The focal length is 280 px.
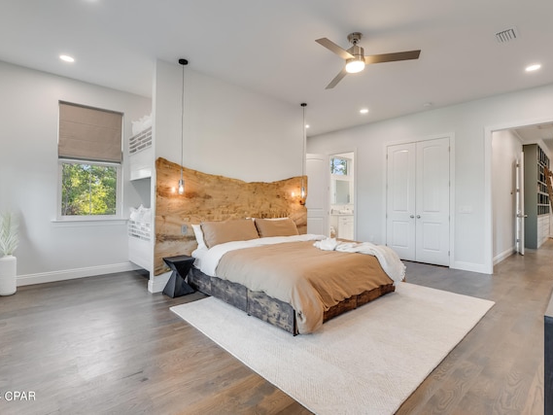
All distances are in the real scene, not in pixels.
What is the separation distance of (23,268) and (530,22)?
669 centimetres

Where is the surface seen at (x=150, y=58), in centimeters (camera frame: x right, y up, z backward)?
(-165, 194, -369)

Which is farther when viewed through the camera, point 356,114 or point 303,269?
point 356,114

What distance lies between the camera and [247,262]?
295cm

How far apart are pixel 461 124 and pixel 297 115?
296 cm

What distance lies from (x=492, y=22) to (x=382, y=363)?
341cm

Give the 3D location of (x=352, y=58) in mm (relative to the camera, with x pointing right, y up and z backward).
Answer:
(791, 1550, -2946)

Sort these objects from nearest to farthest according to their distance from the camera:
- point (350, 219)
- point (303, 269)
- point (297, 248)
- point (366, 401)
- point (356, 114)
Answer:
point (366, 401)
point (303, 269)
point (297, 248)
point (356, 114)
point (350, 219)

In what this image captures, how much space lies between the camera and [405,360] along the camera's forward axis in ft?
6.97

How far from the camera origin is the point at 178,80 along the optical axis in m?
3.91

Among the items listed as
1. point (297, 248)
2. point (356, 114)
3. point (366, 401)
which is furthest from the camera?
point (356, 114)

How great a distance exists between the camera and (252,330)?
8.57ft

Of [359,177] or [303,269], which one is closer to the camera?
[303,269]

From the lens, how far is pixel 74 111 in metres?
4.31

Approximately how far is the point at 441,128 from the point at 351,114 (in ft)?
5.59

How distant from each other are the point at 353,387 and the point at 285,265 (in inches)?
44.4

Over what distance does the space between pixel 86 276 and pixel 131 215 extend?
1125 mm

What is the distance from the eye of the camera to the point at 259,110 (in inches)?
193

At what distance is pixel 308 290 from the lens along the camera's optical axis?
2461mm

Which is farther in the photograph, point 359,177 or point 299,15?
point 359,177

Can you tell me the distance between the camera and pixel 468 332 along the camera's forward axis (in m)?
2.59

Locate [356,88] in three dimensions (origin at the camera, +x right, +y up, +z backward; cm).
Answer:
(128, 190, -453)

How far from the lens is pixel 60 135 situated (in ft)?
13.7
